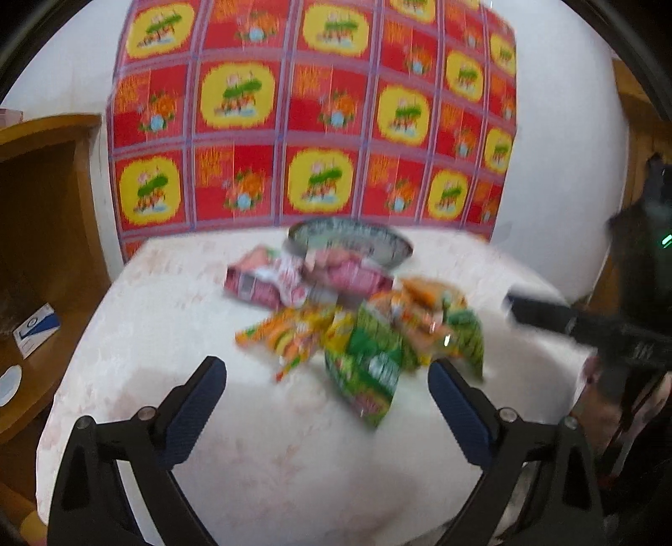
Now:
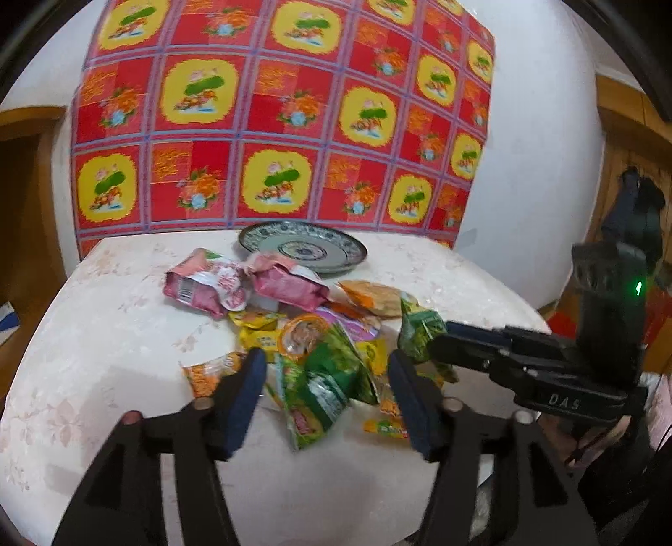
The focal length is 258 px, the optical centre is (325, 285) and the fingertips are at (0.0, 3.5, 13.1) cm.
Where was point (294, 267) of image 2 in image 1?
[363, 260]
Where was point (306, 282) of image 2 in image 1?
[374, 274]
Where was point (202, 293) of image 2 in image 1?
[262, 289]
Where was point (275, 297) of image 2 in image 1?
[346, 290]
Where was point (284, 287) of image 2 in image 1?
[355, 279]
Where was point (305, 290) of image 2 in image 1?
[373, 283]
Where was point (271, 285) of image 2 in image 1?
[344, 277]
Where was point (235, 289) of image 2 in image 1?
[295, 284]
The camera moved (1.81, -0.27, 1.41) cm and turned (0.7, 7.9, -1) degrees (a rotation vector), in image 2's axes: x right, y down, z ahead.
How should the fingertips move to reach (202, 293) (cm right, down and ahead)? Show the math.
In image 1: (262, 289)
Lens distortion: too large to triangulate
Depth by eye: about 18.5 cm
Right of the camera: about -9.6 cm
Down from the camera: about 0.6 cm
From the fingertips = (right, down, depth) - fingertips = (-9.6, 0.6, 18.5) - (0.0, 3.5, 13.1) = (-9.6, -2.9, 5.4) cm
Between the fingers? no
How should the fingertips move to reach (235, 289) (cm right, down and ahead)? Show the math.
In image 1: (295, 284)
Lens distortion: too large to triangulate
Depth by eye: about 20.5 cm
Right of the camera: about -7.5 cm
Down from the camera: about 0.3 cm
From the fingertips = (right, down, depth) - fingertips = (-7.5, 0.3, 20.5) - (0.0, 3.5, 13.1) = (-7.5, -3.2, 7.4) cm
Between the fingers? no
